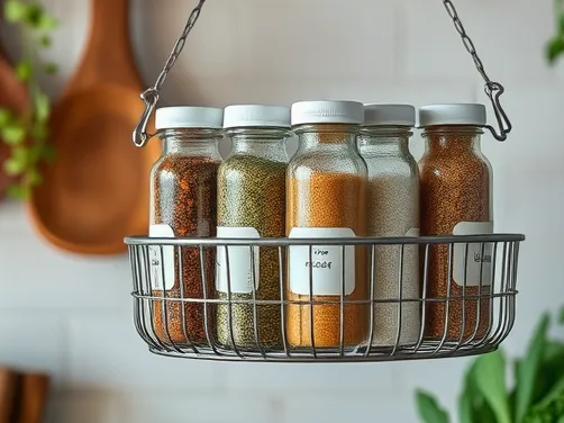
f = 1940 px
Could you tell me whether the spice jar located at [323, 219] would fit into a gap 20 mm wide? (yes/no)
No
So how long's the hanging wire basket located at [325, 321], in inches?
6.6 in
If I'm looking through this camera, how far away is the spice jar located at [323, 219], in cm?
84.7 cm
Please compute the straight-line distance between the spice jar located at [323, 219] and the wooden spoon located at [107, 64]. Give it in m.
0.390 m
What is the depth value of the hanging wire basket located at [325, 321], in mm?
846 mm
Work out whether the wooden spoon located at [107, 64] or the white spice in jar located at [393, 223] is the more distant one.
The wooden spoon
